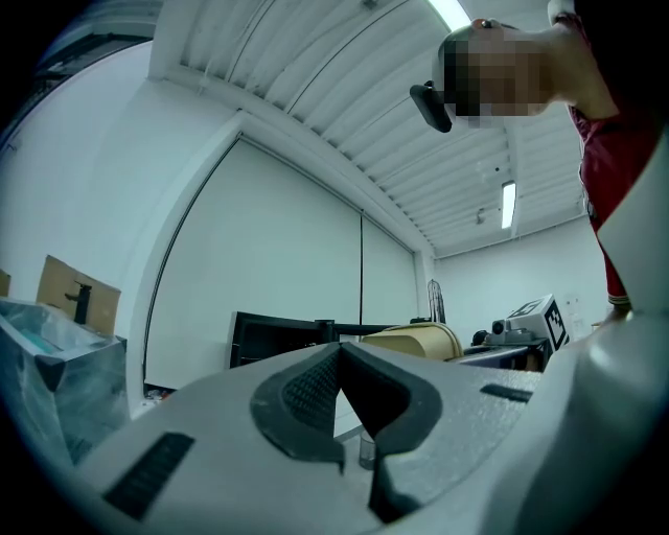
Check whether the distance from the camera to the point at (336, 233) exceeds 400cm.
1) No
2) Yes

1

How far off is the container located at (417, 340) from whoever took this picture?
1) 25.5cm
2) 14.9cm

2

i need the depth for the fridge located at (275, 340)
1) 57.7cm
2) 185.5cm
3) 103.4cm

1

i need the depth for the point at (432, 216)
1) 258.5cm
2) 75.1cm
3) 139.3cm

1

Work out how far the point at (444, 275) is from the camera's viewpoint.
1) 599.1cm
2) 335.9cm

2

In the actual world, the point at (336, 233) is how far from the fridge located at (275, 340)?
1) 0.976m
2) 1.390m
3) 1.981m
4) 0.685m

2

